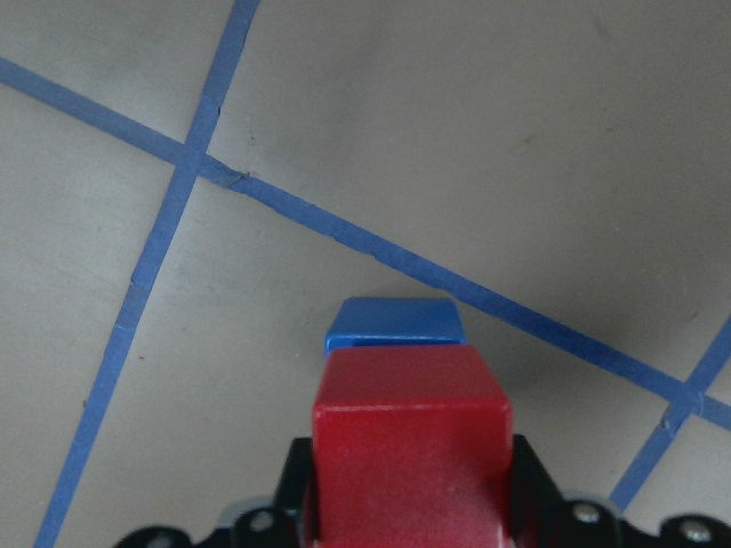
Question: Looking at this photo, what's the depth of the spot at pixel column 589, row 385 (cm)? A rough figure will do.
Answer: 23 cm

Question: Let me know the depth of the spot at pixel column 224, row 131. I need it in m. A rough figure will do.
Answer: 0.22 m

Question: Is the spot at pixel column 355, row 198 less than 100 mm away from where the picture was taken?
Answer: No

